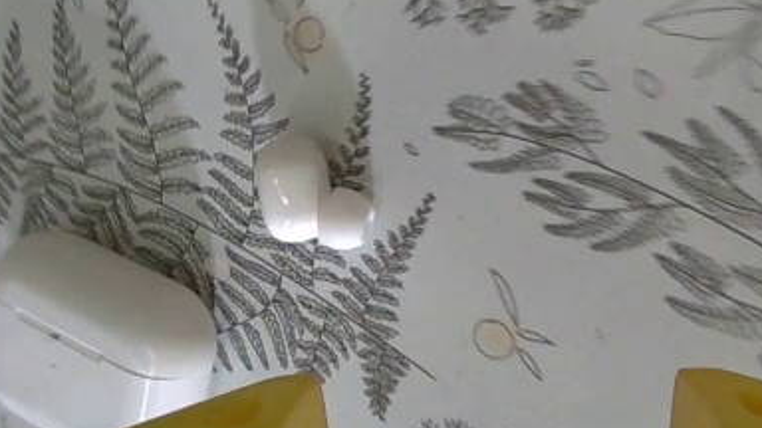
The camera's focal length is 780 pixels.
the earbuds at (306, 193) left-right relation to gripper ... Left.
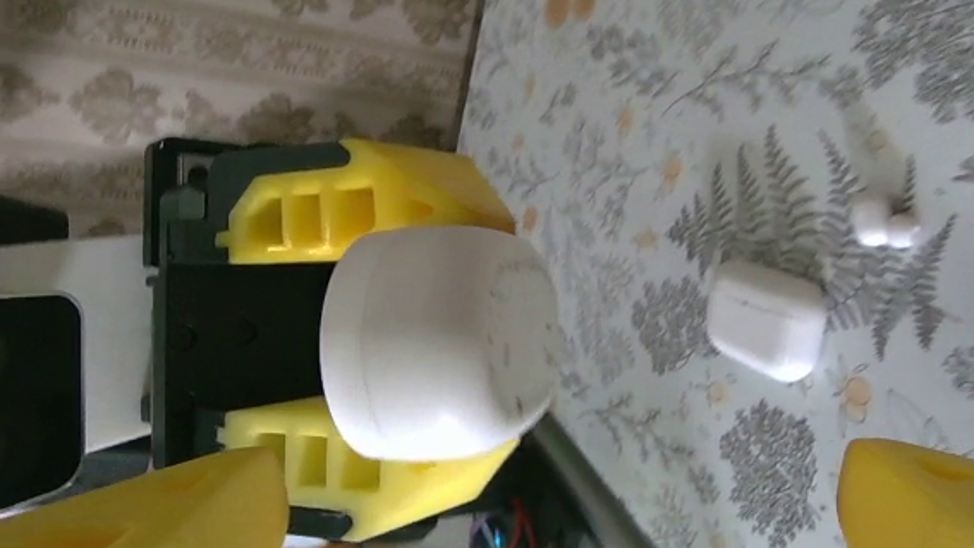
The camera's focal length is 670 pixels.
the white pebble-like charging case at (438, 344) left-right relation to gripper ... Left.
